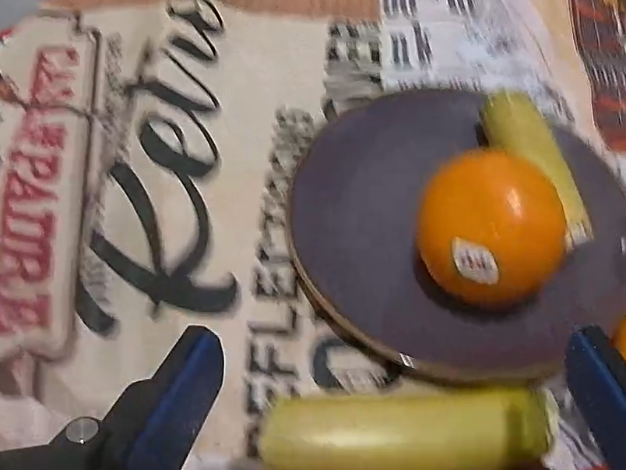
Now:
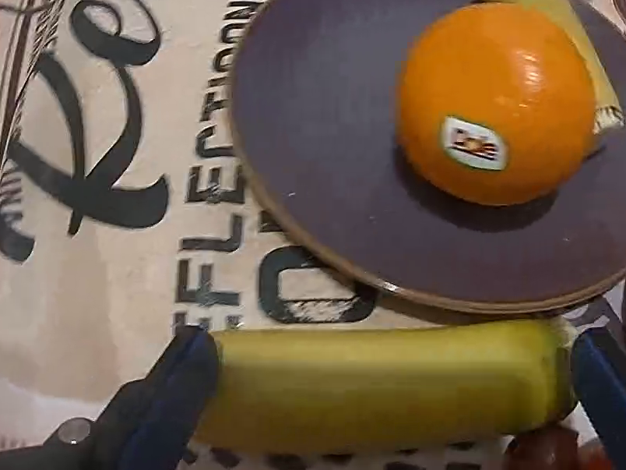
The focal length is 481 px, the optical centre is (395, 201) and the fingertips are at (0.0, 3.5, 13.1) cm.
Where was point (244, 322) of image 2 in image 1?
[303, 392]
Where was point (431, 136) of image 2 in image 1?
[443, 252]
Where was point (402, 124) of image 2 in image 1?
[422, 244]
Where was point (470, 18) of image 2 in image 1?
[473, 169]
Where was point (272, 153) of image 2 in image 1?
[320, 262]
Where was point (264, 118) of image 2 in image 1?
[312, 234]
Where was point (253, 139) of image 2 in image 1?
[304, 250]
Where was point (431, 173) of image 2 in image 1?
[443, 280]
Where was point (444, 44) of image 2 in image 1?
[454, 189]
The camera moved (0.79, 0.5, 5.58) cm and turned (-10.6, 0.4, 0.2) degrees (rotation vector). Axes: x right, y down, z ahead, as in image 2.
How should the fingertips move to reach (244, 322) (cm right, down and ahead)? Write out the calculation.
In image 1: (303, 392)
Lens distortion: noticeable, but triangulation still works here
Corrected for the turn = (303, 392) rotated by (10.6, -0.4, -0.2) degrees = (305, 295)
Parallax in x = 305 − 244 = 61 px
Pixels from centre = 305 − 395 = -90 px
Depth = (focal length × move right − pixels from centre × move ahead) ÷ parallax = (481 × 0.79 − (-90) × 5.58) ÷ 61 = (379.99 − (-502.2)) ÷ 61 = 882.19 ÷ 61 = 14.5 cm
Right of the camera ≈ -4.8 cm
Down from the camera ≈ 3.9 cm
Offset = (right, down, depth) − fingertips = (-4.8, 3.9, 14.5) − (0.0, 3.5, 13.1) = (-4.8, 0.4, 1.4) cm
Between the fingers? maybe
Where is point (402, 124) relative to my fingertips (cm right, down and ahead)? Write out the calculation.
In image 1: (422, 244)
Lens distortion: small
Corrected for the turn = (422, 244) rotated by (10.6, -0.4, -0.2) degrees = (419, 155)
Parallax in y = 155 − 124 = 31 px
Pixels from centre = 155 − 201 = -46 px
Depth = (focal length × move down − pixels from centre × move ahead) ÷ parallax = (481 × 0.5 − (-46) × 5.58) ÷ 31 = (240.5 − (-256.68)) ÷ 31 = 497.18 ÷ 31 = 16.0 cm
Right of the camera = (x − centre x) × depth ÷ focal length = (402 − 395) × 16.0 ÷ 481 = 0.2 cm
Down from the camera = (y − centre y) × depth ÷ focal length = (124 − 201) × 16.0 ÷ 481 = -2.6 cm
Offset = (right, down, depth) − fingertips = (0.2, -2.6, 16.0) − (0.0, 3.5, 13.1) = (0.2, -6.1, 2.9) cm
Between the fingers? no
